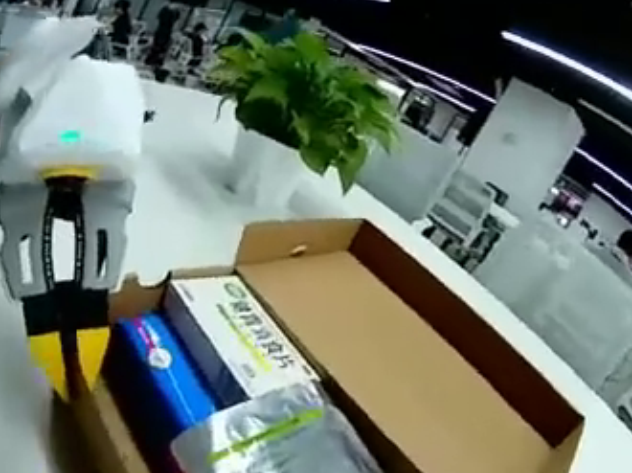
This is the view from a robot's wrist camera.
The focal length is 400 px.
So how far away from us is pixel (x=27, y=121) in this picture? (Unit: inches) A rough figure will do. 5 in
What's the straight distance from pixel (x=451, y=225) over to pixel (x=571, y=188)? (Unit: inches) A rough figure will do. 119 in
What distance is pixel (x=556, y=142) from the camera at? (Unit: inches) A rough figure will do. 185 in
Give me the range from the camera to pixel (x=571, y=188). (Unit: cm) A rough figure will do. 479 cm
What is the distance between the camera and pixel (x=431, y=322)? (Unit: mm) 372 mm
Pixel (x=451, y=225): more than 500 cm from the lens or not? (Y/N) N
